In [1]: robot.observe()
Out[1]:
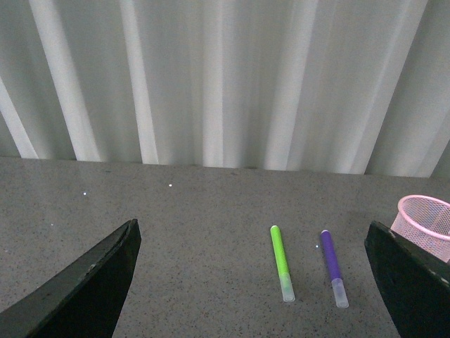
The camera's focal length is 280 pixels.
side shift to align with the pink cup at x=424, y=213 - 11.7 inches right
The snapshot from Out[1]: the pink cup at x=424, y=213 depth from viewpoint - 16.7 inches
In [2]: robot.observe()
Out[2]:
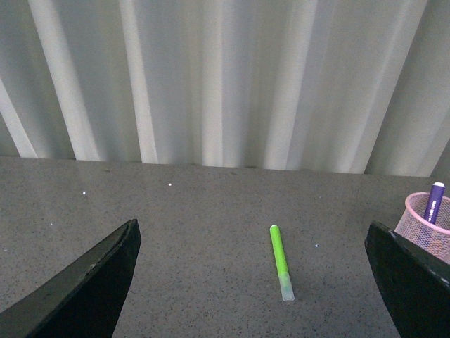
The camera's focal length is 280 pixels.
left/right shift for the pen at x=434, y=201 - 11.7 inches right
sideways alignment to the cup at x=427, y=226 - 9.9 inches right
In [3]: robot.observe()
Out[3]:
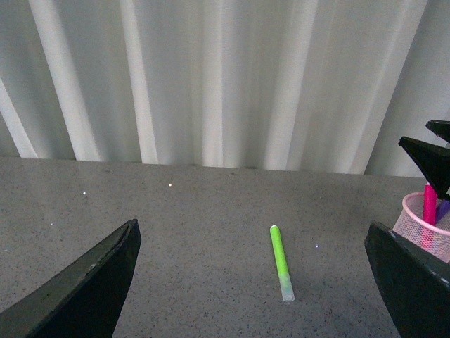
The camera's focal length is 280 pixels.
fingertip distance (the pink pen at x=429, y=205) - 14.9 inches
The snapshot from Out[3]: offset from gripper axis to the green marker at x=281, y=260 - 3.0 inches right and 9.7 inches down
